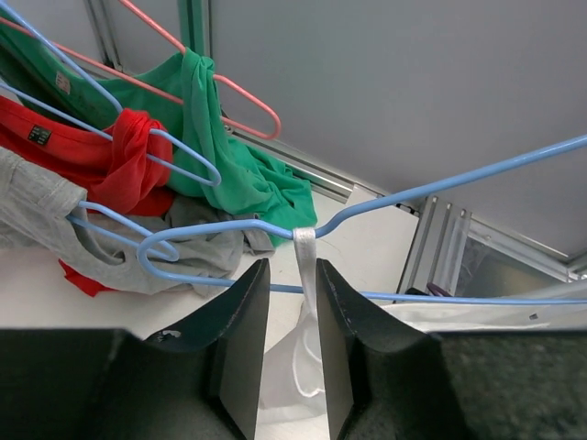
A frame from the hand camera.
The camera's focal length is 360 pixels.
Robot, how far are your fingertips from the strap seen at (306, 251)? Something like 0.4 inches.
